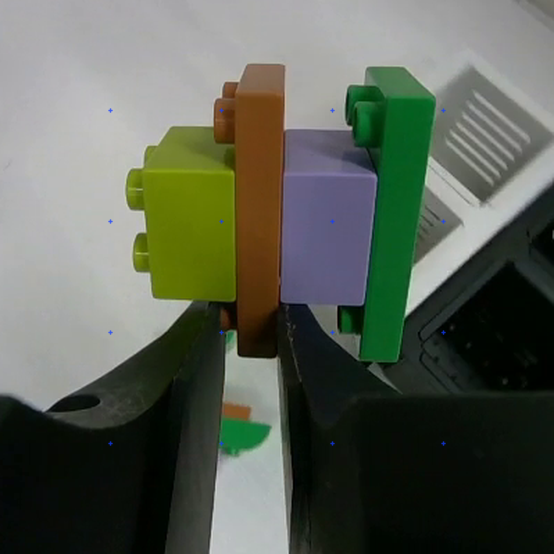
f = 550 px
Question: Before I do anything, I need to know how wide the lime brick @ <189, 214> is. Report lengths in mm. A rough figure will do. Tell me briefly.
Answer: Width-wise, the lime brick @ <189, 214> comes in at 19 mm.

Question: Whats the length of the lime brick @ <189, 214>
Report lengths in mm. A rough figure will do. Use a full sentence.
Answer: The true length of the lime brick @ <189, 214>, not its pixel size, is 42 mm.

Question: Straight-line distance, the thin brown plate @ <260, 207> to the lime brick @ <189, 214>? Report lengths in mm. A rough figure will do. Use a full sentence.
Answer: Measured in 3D, the distance from the thin brown plate @ <260, 207> to the lime brick @ <189, 214> is 15 mm.

